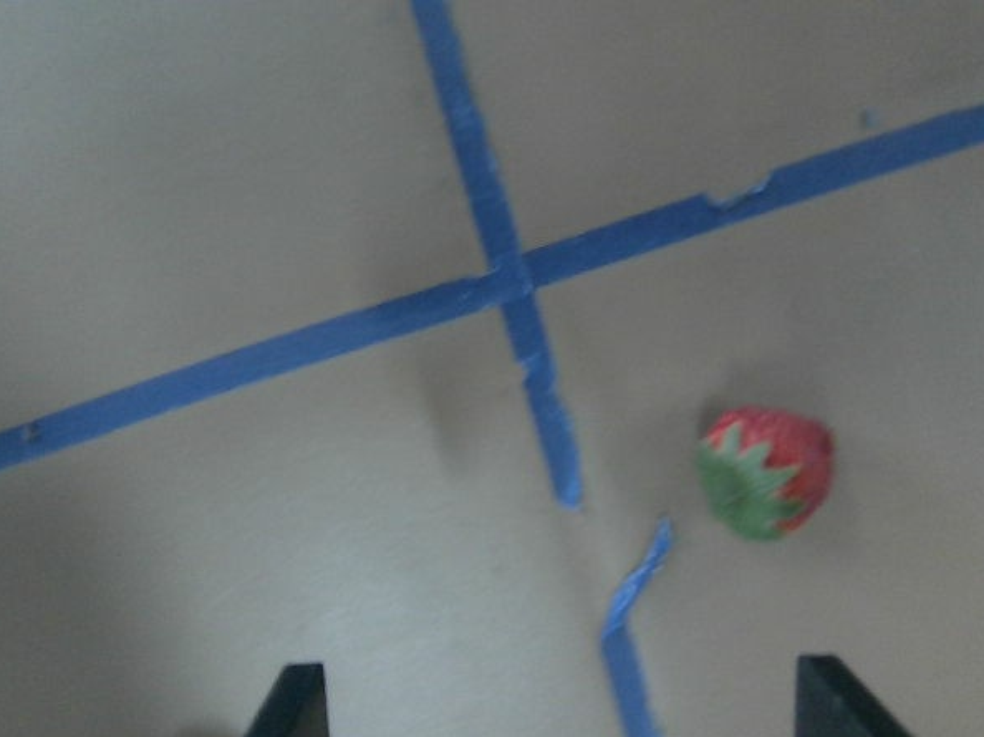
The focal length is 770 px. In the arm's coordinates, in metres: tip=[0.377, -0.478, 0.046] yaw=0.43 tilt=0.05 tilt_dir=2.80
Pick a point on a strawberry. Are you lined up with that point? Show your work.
Strawberry: at (766, 459)
Spot straight below the gripper: (551, 596)
Gap right in the image ≈ 0.049 m
Gap up in the image ≈ 0.041 m
Image right, in the arm's axes = (cos(yaw), sin(yaw)) = (cos(0.43), sin(0.43)) = (0.909, 0.417)
Image up, in the arm's axes = (-sin(yaw), cos(yaw)) = (-0.417, 0.909)
Move = gap right * image right + gap up * image up = 0.049 * (0.909, 0.417) + 0.041 * (-0.417, 0.909) = (0.027, 0.058) m
New position = tip + move = (0.377, -0.478) + (0.027, 0.058) = (0.404, -0.420) m
Length of the move = sqrt(0.027^2 + 0.058^2) = 0.064 m
Lined up (within 0.02 m)? 0.064 >= 0.02, so no
